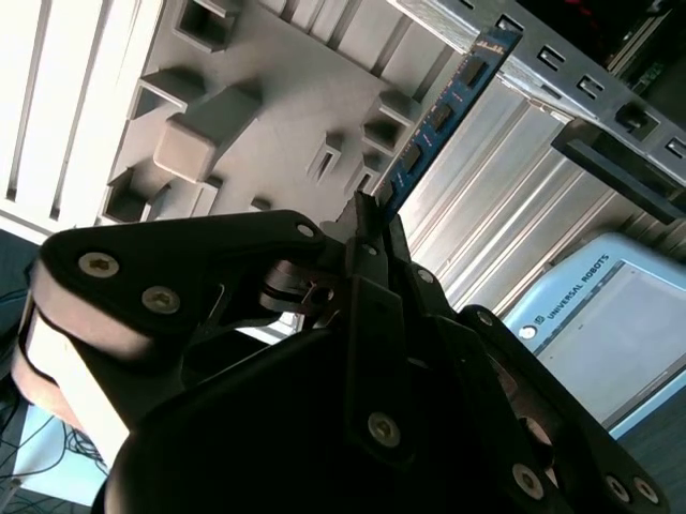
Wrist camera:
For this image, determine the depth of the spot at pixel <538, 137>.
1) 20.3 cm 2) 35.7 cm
2)
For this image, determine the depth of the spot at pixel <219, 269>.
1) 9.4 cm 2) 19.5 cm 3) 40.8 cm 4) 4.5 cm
1)
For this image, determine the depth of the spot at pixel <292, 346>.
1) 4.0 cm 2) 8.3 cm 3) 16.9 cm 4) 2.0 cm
2)
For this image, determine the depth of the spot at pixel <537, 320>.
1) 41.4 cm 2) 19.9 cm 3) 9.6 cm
1)
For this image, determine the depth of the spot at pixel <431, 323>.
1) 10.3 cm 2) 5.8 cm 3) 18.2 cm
1)
